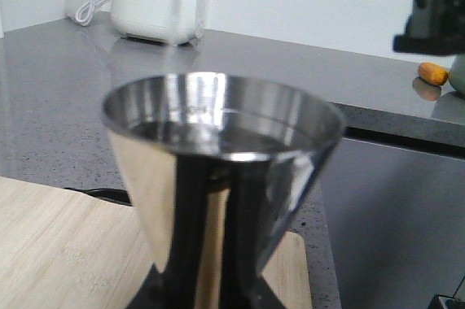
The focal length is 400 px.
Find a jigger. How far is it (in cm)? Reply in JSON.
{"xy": [239, 174], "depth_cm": 6.2}
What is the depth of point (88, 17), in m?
1.012
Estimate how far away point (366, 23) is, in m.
1.167
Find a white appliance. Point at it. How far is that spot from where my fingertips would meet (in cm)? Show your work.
Where the fingertips would meet: pixel (204, 293), depth ≈ 11.6 cm
White appliance: pixel (173, 22), depth ≈ 89.8 cm
Ahead = object depth - fingertip depth = 89.8 - 11.6 = 78.2 cm
Right of the fingertips ≈ -7.0 cm
Down from the fingertips ≈ -38.2 cm
Total distance = sqrt(ahead^2 + right^2 + down^2) = sqrt(78.2^2 + (-7.0)^2 + (-38.2)^2) = 87.3 cm
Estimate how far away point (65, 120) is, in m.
0.489
